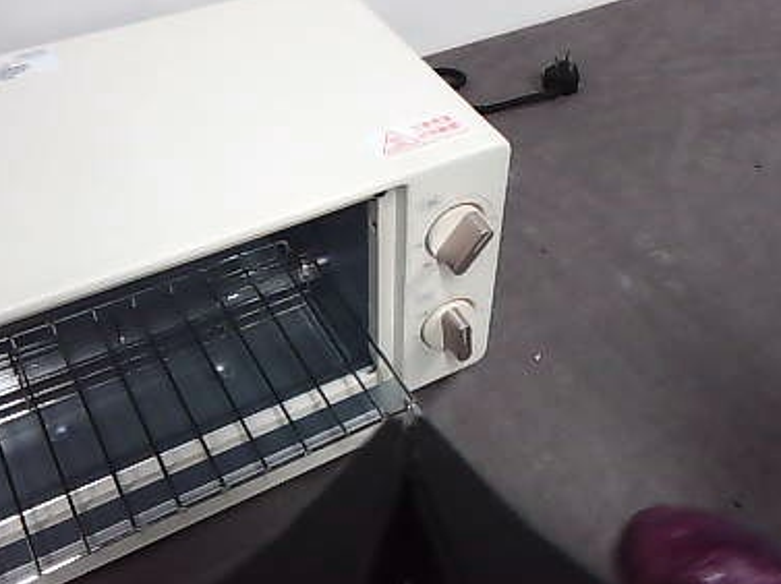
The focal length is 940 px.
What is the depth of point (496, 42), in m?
0.960
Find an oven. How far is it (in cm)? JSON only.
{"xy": [73, 290], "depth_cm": 40.6}
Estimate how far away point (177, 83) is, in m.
0.523
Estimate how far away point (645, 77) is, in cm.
91.1
